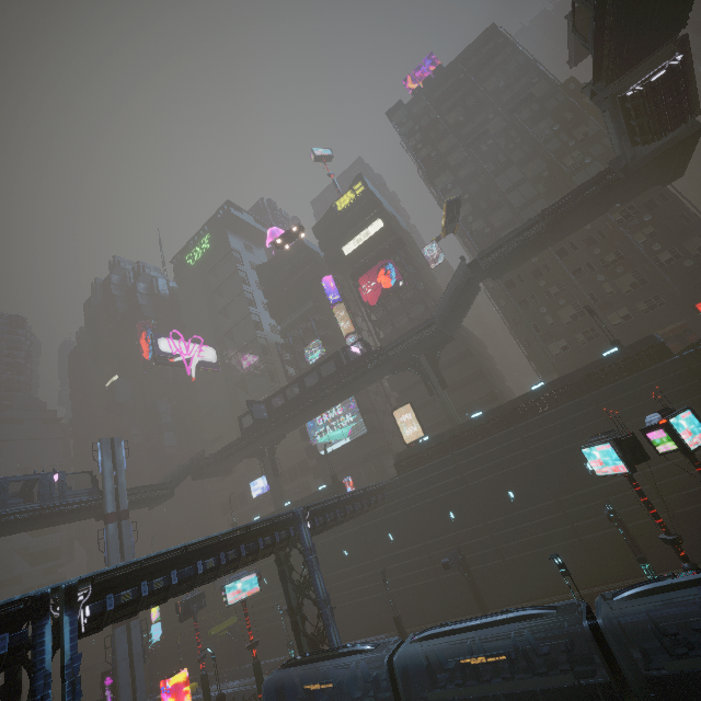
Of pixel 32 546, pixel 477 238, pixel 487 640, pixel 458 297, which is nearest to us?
pixel 487 640

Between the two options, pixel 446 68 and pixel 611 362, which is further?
pixel 446 68

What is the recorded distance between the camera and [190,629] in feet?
151

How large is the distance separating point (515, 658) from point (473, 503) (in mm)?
17187

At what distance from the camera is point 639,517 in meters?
24.2

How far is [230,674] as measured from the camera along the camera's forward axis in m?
39.1

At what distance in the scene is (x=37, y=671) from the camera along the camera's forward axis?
11.7 meters

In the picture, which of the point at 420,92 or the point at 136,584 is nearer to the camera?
the point at 136,584

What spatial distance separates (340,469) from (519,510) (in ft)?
92.3

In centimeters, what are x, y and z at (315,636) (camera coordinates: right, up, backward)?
(-213, -1771, -2167)

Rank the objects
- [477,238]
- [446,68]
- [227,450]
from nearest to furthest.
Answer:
[477,238]
[227,450]
[446,68]

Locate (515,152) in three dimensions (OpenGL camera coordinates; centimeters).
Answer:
(2102, 2521, -4469)

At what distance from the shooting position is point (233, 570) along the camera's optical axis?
19391mm

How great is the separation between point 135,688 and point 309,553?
79.5 ft

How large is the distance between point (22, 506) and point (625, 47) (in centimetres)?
5815

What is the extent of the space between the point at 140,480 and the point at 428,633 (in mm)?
84591

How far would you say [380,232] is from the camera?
5328cm

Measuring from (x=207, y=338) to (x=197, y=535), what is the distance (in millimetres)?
40671

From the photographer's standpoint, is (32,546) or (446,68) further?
(32,546)

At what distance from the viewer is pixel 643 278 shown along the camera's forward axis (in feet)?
117

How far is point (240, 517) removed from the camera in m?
65.0

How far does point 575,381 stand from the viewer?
27.9m

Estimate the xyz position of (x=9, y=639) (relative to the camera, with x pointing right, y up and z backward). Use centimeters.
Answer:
(-1126, -953, -1157)
